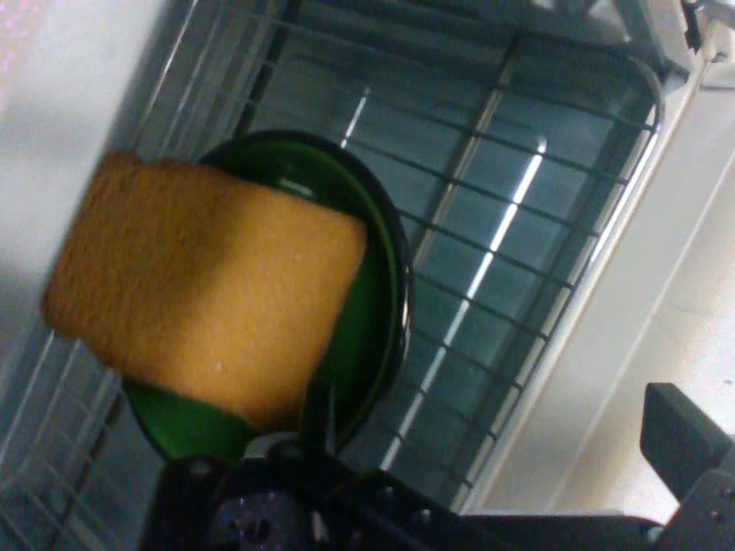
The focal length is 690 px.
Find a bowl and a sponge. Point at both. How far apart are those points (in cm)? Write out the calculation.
Bowl: at (373, 303), depth ≈ 30.9 cm
Sponge: at (201, 303), depth ≈ 30.7 cm
Gap across the image ≈ 7.6 cm
Depth gap = 30.9 - 30.7 = 0.2 cm
Distance = sqrt(gap across the image^2 + depth gap^2) = sqrt(7.6^2 + 0.2^2) = 7.6 cm
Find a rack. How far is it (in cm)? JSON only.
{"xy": [518, 230], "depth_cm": 33.8}
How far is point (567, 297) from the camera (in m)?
0.31
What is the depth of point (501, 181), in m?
0.35
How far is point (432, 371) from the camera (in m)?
0.35
